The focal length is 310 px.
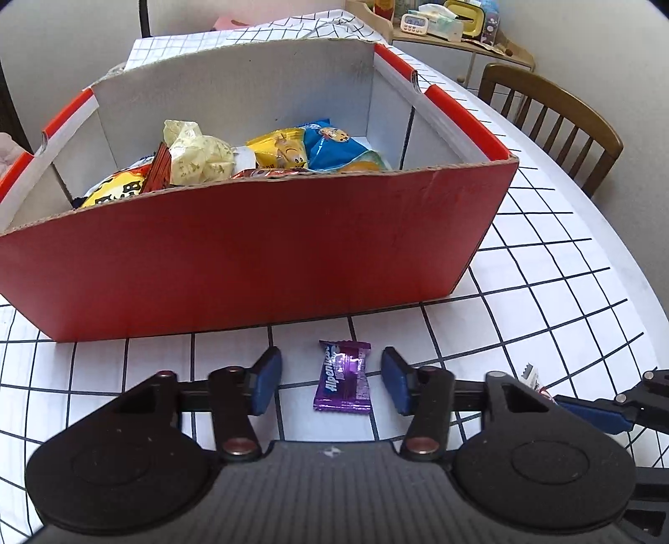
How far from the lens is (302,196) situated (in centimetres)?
9.7

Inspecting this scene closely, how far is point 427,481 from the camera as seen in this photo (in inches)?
1.91

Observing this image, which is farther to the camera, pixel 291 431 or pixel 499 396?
pixel 291 431

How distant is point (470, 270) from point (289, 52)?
236mm

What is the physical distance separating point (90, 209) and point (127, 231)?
16 mm

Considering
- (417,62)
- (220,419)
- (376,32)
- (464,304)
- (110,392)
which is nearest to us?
(220,419)

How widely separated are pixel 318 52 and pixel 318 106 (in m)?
0.057

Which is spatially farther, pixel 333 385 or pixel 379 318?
pixel 379 318

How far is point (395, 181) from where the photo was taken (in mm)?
97

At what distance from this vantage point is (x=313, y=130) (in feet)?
0.785

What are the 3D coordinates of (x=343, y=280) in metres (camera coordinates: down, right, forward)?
(0.001, 0.005, 0.149)

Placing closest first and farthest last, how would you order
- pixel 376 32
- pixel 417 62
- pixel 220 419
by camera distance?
1. pixel 220 419
2. pixel 417 62
3. pixel 376 32

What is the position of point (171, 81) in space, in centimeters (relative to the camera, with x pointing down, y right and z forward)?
(-17.8, -14.5, 21.4)

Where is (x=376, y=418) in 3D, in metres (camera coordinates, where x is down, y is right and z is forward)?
(0.072, 0.023, 0.149)

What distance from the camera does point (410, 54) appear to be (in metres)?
0.664

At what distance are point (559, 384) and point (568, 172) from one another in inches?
32.80

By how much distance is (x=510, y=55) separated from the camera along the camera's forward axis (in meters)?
0.732

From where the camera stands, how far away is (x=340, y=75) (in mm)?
246

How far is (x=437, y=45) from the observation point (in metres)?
0.656

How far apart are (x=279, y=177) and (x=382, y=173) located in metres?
0.032

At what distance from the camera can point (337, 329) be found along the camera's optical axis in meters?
0.179

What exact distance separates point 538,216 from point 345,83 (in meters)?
0.224

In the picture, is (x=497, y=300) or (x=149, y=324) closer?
(x=149, y=324)
